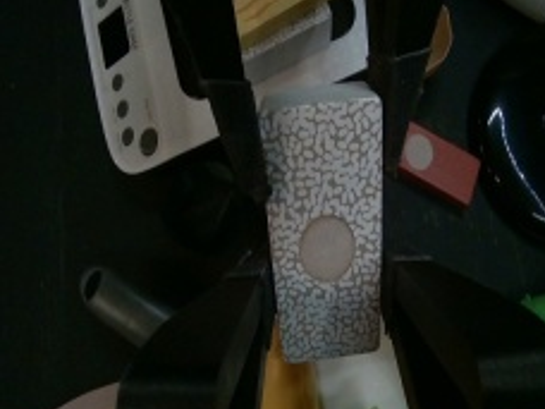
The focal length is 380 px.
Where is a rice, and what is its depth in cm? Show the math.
Position in the image: (323, 240)
Opposite edges: (268, 223), (381, 223)
Span in pixels = 381 - 268 = 113 px
Real span ~ 3.6 cm
Distance = focal length * real span / span in pixels = 380 * 3.6 / 113 = 12.1 cm
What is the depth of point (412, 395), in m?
0.111
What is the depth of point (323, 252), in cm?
12.5
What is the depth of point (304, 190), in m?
0.118
